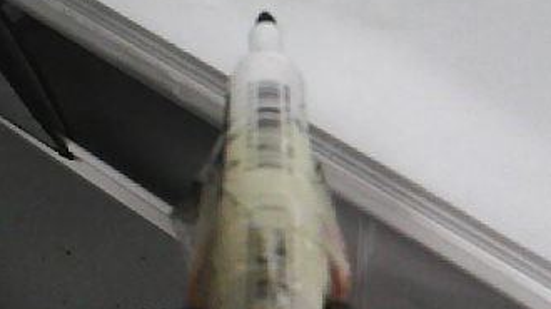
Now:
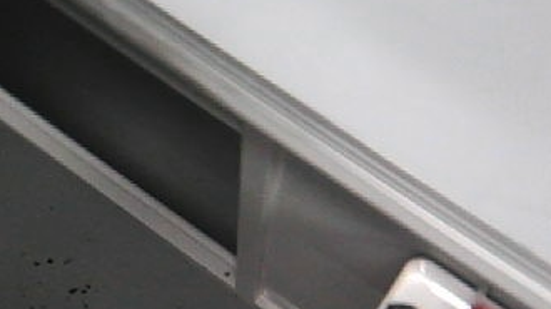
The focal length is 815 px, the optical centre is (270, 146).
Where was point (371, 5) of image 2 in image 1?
[458, 65]
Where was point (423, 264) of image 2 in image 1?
out of view
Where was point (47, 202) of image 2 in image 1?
[138, 252]
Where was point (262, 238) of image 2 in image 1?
[356, 296]
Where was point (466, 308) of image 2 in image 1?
out of view
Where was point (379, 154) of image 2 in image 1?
[480, 228]
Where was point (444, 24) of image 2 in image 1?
[547, 81]
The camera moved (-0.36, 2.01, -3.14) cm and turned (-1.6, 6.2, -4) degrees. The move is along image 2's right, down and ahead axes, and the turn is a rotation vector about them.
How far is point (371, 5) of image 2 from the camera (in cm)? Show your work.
In image 1: (458, 65)
Lens distortion: small
Corrected for the turn = (458, 65) rotated by (1.6, -6.2, 4) degrees = (373, 54)
Disparity in y = 54 - 5 = 49 px
Pixels from centre = 54 - 146 = -92 px
Depth = (focal length * move down - pixels from centre * move ahead) / disparity = (815 * 2.01 - (-92) * (-3.14)) / 49 = (1638.15 - 288.88) / 49 = 1349.27 / 49 = 27.5 cm
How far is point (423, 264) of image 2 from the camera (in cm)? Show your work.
In image 1: out of view, so can't triangulate
Depth by eye ~ 43.1 cm
